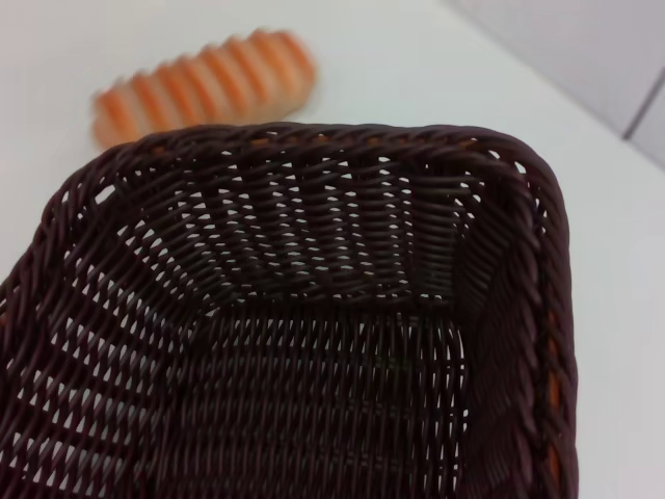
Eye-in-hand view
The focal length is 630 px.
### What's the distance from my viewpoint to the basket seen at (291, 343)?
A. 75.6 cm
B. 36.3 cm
B.

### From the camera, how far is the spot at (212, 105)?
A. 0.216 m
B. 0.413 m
B.

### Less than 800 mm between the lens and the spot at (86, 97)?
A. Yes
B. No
A.

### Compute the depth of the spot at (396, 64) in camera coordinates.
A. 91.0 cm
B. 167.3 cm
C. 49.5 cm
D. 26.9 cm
C.

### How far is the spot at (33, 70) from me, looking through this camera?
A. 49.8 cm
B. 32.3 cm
A.

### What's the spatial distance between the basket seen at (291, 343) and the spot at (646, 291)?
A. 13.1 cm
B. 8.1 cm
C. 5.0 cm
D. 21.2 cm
D.

